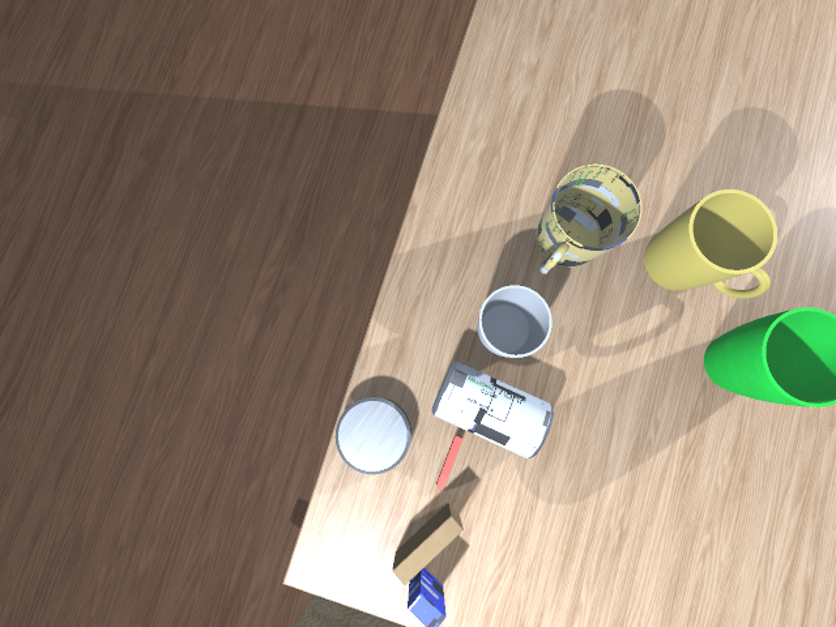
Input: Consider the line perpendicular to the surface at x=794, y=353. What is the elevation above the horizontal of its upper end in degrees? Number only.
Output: 7
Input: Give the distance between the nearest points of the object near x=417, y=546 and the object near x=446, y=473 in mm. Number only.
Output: 18
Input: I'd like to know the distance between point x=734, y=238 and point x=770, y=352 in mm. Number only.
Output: 140
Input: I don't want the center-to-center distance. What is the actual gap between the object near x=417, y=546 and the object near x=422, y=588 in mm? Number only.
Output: 10
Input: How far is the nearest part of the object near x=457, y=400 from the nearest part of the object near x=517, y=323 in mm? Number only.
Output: 26
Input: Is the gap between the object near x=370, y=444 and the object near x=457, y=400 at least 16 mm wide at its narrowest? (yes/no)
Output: Yes.
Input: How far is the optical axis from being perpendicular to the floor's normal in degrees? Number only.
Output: 82
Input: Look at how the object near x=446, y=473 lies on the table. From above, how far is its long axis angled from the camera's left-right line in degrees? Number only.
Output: 68
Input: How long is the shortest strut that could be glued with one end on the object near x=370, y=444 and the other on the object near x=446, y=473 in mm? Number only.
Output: 45
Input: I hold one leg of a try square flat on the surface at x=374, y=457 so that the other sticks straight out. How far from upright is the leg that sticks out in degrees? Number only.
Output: 0
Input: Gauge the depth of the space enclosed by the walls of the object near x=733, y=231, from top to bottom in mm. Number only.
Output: 115
